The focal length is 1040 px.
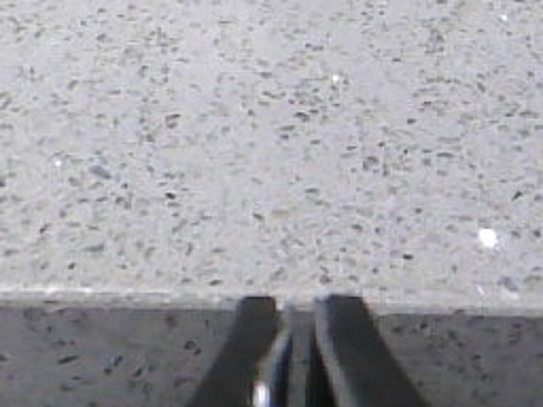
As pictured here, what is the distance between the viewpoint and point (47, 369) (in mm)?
188

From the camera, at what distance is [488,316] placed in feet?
0.61

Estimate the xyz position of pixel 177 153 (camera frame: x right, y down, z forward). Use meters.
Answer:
(-0.019, -0.010, 0.207)

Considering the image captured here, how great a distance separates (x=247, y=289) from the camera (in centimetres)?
18.3

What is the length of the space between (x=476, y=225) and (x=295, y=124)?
0.04 meters

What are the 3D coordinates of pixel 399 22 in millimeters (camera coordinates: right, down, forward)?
(31, -44, 249)

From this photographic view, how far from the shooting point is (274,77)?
0.23 m

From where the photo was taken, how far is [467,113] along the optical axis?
225 mm

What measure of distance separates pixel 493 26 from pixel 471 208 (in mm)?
67

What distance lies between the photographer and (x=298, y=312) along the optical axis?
10.8 centimetres

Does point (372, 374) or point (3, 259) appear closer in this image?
point (372, 374)

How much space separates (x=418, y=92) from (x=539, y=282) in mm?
57

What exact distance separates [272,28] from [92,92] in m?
0.05

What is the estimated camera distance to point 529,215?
20.3cm

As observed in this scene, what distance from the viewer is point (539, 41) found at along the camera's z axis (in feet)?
0.81

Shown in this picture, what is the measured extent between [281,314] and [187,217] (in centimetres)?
9.0

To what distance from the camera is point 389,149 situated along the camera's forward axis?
0.21 metres

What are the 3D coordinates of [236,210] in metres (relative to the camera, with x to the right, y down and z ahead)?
(-0.007, 0.001, 0.197)

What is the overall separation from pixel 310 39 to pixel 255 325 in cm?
14.5
